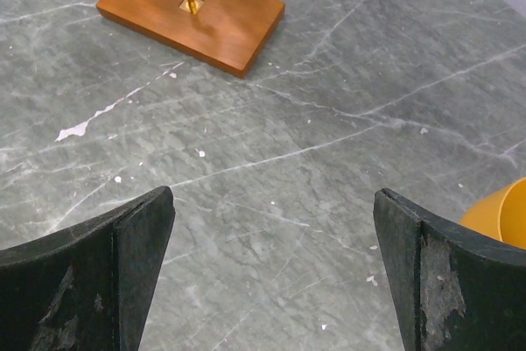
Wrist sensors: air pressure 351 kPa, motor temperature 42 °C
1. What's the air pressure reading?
351 kPa
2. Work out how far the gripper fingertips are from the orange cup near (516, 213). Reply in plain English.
The gap is 21.6 cm.
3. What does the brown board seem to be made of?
It seems to be made of wood.
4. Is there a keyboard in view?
No, there's no keyboard in view.
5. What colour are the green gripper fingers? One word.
Black
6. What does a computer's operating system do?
It manages the computer's hardware and lets other programs run.
